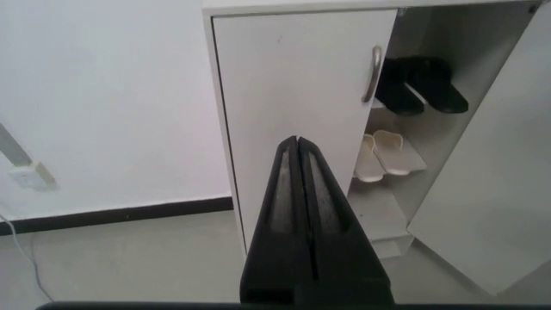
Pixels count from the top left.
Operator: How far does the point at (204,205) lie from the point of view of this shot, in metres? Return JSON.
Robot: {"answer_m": 1.084}
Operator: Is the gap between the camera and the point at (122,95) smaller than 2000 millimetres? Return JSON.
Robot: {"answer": true}
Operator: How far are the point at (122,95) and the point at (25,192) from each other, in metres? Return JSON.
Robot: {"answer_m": 0.538}
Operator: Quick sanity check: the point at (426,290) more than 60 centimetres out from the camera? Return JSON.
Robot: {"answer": true}
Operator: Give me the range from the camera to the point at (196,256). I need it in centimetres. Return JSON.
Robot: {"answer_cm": 99.4}
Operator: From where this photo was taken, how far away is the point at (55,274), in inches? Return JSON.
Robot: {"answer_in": 37.5}
